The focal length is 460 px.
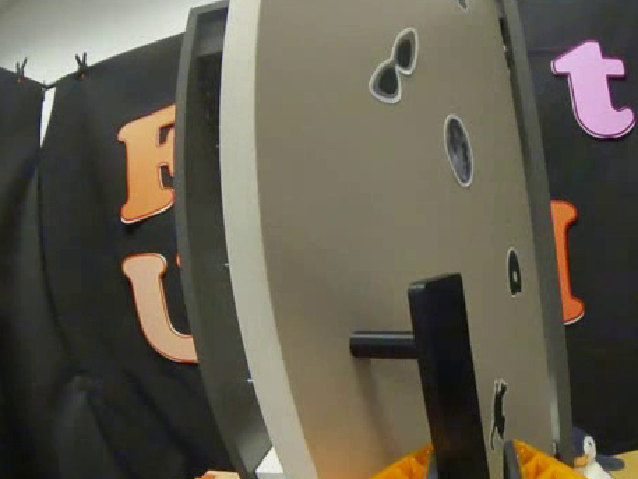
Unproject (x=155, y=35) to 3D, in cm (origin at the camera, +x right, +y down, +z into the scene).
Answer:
(-53.3, -66.0, 116.7)

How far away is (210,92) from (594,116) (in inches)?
30.18

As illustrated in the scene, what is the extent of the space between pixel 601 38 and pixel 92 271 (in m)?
1.41

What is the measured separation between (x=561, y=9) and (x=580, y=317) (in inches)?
33.00

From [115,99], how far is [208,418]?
95.9cm

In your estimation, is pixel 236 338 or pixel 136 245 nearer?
pixel 236 338

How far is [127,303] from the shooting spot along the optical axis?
3.575 ft

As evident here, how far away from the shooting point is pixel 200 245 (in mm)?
493

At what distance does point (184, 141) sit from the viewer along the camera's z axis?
0.47 meters

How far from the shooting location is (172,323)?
104.3 cm

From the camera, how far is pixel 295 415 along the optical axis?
0.410ft

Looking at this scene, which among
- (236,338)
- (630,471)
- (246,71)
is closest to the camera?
(246,71)

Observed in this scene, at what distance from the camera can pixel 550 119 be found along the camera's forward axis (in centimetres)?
84.3

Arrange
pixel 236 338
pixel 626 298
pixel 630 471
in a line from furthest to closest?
pixel 626 298 → pixel 630 471 → pixel 236 338

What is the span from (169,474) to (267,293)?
125.2cm

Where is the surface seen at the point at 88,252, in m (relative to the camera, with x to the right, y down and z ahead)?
(-0.632, 0.030, 1.122)

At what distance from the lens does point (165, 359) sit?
1059mm

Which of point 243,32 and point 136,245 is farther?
point 136,245

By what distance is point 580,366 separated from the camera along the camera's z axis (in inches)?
31.50

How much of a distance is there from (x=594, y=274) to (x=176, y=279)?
91.9 cm

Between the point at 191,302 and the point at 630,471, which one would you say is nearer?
the point at 191,302

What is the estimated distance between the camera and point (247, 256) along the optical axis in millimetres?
129

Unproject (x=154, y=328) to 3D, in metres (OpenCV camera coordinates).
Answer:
(-0.419, 0.236, 1.062)
